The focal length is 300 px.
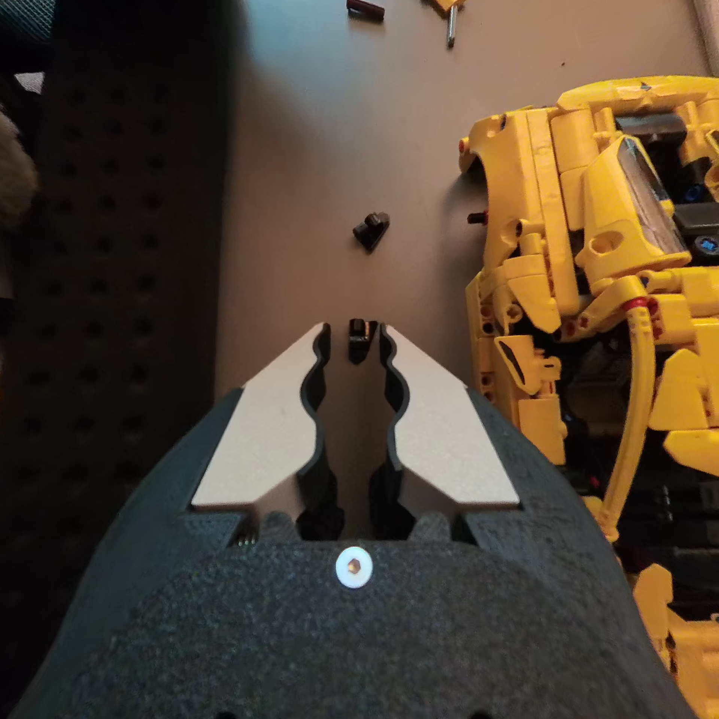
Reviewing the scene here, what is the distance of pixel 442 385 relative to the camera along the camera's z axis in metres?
0.10

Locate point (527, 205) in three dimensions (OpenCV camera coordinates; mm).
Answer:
(65, -59, 116)

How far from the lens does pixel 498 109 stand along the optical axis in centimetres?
17.6

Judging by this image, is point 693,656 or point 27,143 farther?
point 27,143

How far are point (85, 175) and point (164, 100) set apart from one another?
0.189 feet

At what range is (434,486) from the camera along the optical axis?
0.07 meters

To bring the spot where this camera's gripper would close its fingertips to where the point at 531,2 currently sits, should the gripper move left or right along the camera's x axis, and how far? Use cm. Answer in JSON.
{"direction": "right", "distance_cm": 10.7}

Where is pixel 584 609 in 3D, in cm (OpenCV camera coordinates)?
(3.6, 4.0, 4.8)

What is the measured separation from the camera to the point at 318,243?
167mm

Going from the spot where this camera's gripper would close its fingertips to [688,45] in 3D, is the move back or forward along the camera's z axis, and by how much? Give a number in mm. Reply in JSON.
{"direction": "forward", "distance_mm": 25}

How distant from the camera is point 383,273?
6.44 inches

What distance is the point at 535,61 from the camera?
17.9cm

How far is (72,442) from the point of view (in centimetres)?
13.5

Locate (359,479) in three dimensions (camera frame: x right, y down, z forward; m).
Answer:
(0.000, 0.059, 0.148)

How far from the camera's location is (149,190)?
0.504 ft

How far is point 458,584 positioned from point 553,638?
13mm

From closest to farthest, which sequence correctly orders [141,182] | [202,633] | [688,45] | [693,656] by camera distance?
1. [202,633]
2. [693,656]
3. [141,182]
4. [688,45]

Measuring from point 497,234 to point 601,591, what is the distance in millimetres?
117

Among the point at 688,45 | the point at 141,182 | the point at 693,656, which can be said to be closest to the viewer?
the point at 693,656

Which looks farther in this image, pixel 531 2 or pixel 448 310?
pixel 531 2

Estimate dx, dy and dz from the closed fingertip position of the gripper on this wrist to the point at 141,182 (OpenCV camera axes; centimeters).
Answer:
(-11.0, -7.5, 0.2)

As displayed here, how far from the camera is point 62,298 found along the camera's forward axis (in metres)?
0.14

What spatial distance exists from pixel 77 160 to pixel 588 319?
0.814 feet

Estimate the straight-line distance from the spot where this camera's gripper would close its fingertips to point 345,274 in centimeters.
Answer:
3.4

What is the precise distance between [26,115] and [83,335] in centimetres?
14.6

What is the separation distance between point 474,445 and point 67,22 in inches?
11.84

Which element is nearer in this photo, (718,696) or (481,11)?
(718,696)
